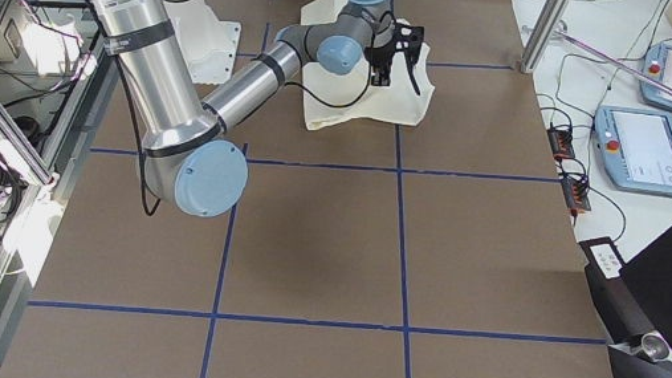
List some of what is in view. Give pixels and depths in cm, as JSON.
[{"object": "white grabber stick tool", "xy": [562, 28], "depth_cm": 167.7}]
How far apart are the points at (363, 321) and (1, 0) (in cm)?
169.6
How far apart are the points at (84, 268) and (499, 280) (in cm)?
90.9
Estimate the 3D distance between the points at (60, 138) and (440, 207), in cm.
179.4
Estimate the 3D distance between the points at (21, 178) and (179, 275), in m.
1.340
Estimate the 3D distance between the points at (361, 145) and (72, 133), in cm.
159.6
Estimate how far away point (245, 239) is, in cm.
112.1
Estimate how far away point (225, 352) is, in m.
0.977
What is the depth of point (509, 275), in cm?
107.3
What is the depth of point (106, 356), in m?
0.969
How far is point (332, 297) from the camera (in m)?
1.041
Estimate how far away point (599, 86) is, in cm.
155.5
